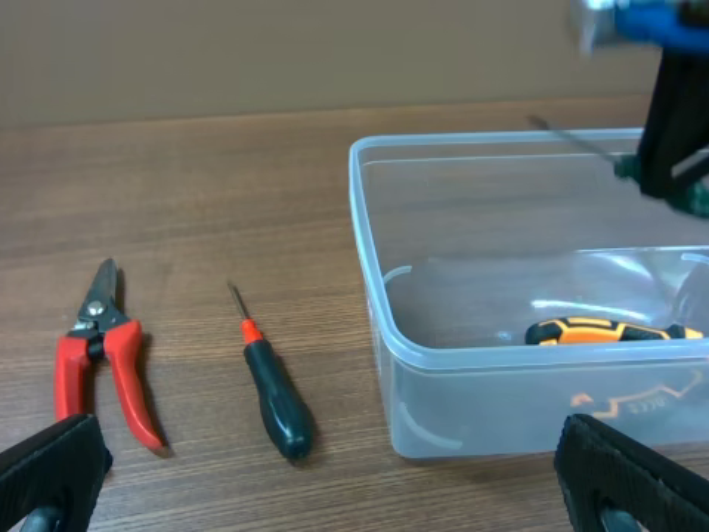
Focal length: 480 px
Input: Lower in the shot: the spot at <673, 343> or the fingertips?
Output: the fingertips
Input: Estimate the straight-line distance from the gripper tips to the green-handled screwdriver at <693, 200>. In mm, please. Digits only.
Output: 274
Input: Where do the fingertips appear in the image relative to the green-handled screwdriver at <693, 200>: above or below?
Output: below
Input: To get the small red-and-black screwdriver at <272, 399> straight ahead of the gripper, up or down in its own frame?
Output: down
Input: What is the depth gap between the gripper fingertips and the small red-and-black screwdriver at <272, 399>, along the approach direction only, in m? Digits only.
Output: 0.128
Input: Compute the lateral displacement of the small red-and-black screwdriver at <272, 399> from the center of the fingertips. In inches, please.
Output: 1.3 to the left
